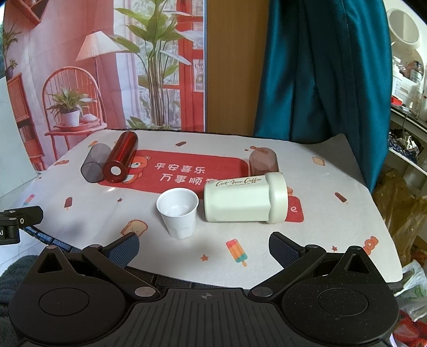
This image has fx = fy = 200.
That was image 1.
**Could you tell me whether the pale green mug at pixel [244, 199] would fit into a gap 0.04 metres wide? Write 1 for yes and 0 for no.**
0

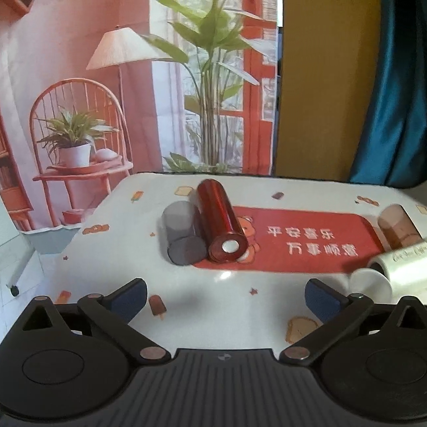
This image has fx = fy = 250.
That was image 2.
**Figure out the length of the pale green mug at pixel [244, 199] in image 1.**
about 0.133 metres

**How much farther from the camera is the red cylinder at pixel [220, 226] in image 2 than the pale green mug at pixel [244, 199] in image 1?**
0.073 metres

